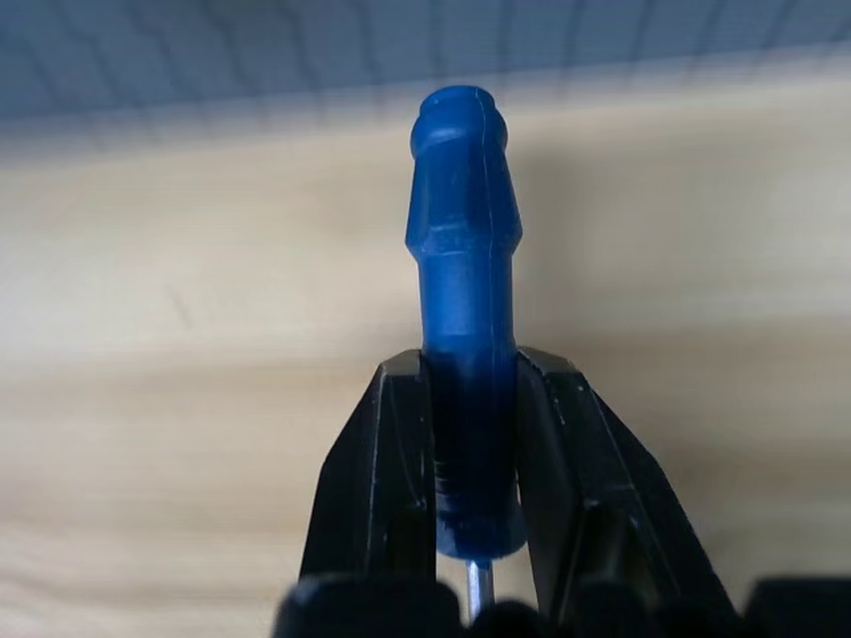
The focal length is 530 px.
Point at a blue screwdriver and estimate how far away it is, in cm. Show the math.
Pixel: (463, 334)
Endpoints: (462, 86), (466, 558)
Apparent size = sqrt((466 - 462)^2 + (558 - 86)^2) = 472 px
Actual size: about 8.6 cm
Distance from the camera = focal length * actual size / apparent size = 530 * 8.6 / 472 = 9.7 cm
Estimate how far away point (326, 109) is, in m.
0.229
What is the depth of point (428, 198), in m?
0.095
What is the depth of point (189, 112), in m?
0.234
